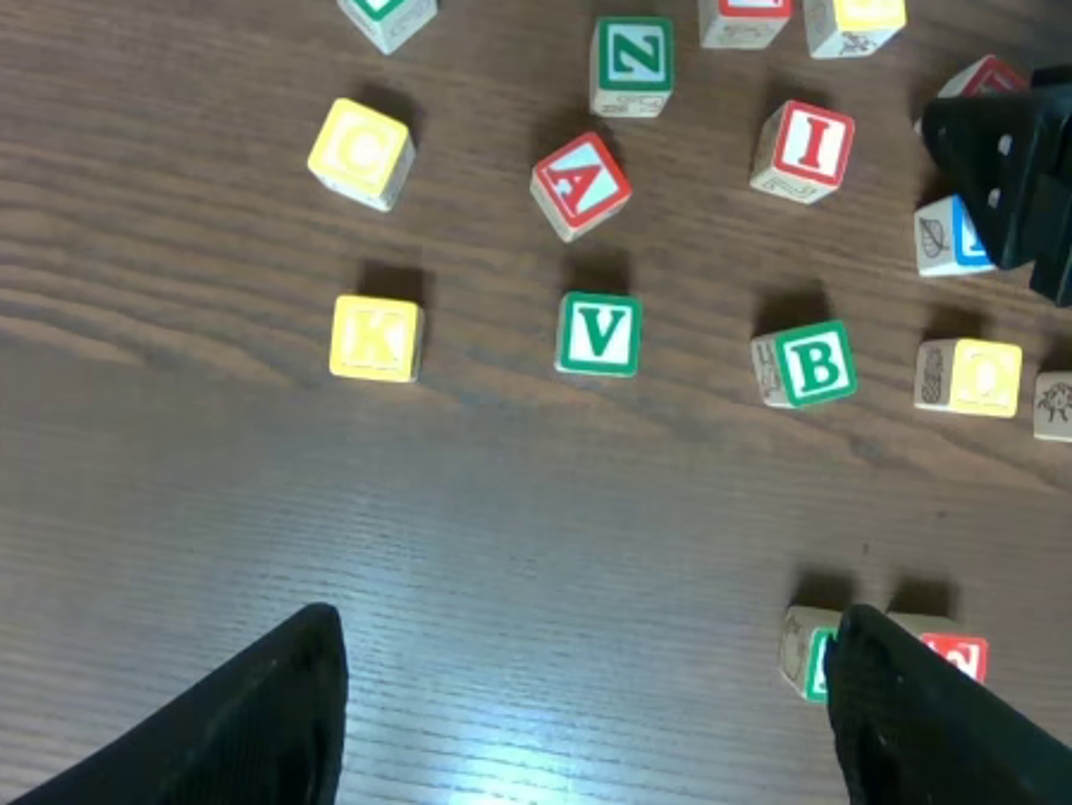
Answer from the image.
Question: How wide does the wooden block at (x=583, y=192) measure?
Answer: Best guess: 3.4 cm.

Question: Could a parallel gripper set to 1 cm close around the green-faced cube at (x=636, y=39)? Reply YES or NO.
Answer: NO

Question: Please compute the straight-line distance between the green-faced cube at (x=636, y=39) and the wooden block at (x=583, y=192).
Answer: About 6.4 cm, straight-line.

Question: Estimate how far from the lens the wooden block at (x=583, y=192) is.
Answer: It's 30.2 cm away.

